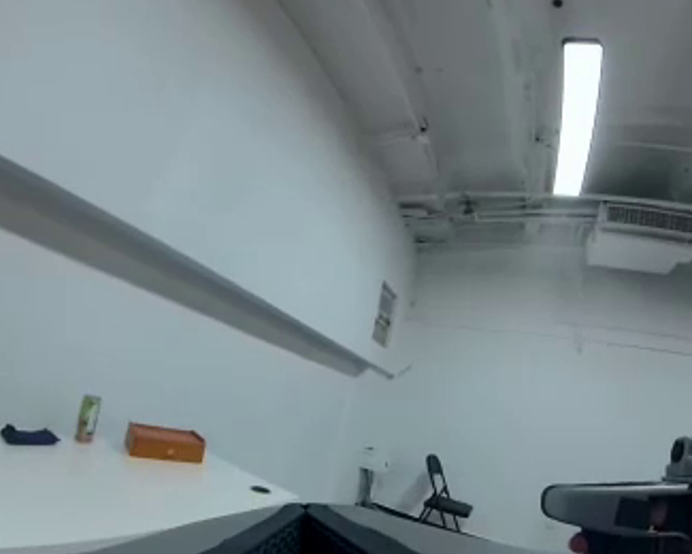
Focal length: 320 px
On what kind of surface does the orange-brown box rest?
It rests on a smooth white tabletop.
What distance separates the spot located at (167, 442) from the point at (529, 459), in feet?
9.7 feet
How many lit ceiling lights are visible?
One lit ceiling light.
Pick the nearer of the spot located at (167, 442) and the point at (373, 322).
the spot located at (167, 442)
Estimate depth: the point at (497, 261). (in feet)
11.2 feet
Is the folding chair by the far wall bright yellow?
No, the folding chair by the far wall is black.
